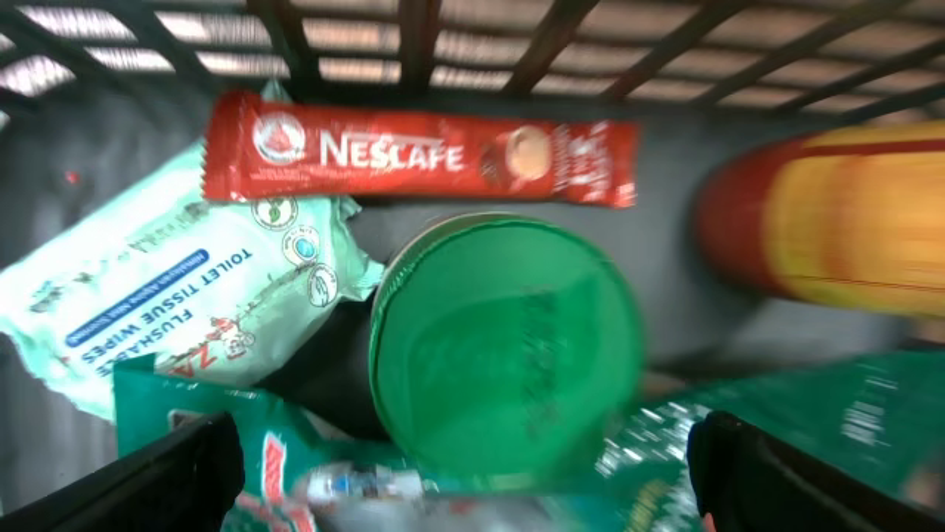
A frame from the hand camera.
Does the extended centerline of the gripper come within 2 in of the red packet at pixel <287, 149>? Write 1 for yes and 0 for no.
0
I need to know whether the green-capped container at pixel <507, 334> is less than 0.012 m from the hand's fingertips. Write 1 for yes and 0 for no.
0
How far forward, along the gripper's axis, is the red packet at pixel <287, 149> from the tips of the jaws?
7.3 cm
